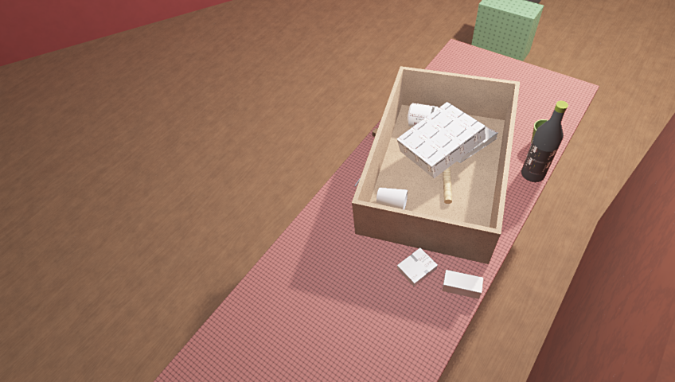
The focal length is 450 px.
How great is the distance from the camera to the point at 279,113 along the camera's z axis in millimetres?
2810

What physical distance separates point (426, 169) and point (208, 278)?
1274 mm

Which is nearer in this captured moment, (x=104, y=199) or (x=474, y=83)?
(x=474, y=83)

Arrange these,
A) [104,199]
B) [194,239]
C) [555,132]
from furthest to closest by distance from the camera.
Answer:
[104,199] > [194,239] > [555,132]

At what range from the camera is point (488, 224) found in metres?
1.369

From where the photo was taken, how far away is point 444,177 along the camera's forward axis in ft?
4.792

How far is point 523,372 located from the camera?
1.806 meters

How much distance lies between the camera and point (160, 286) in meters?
2.172

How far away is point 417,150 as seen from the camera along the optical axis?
4.610ft

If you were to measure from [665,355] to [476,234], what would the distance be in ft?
1.929

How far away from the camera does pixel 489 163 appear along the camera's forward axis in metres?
1.507

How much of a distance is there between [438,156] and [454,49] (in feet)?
2.375

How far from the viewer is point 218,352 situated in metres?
1.212

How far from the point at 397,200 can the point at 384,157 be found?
23.1 cm

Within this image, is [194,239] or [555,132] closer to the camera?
[555,132]

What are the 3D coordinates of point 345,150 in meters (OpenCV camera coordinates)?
(0.048, -0.230, 2.581)

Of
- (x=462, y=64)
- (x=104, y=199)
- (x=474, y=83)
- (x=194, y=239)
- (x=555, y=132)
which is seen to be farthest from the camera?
(x=104, y=199)

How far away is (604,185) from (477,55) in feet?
3.428

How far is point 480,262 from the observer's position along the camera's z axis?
1300 millimetres

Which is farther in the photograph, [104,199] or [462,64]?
[104,199]

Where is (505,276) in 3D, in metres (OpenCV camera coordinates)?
(0.761, 0.389, 2.050)

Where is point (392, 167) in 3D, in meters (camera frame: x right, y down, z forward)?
(0.188, -0.080, 1.532)

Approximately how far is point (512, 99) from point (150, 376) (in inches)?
71.10
